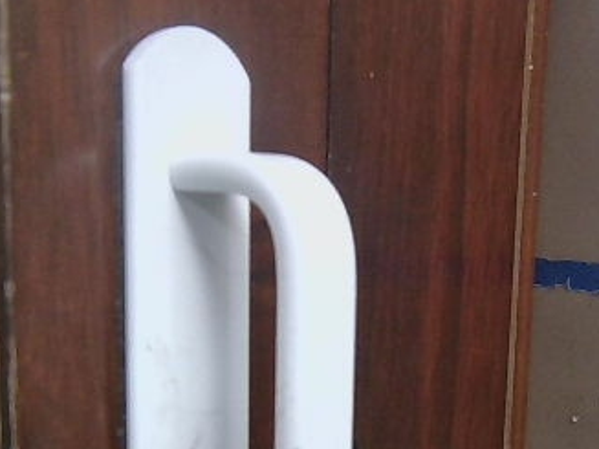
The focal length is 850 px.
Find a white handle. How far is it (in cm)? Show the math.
Position in the image: (191, 167)
Edges: (129, 400), (350, 400)
Apparent span = 350 − 129 = 221 px
Physical span ≈ 3.9 cm
Depth = focal length × physical span ÷ apparent span = 850 × 3.9 ÷ 221 = 15.0 cm
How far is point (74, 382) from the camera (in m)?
0.141
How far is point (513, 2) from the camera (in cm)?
25.9
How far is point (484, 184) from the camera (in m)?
0.255
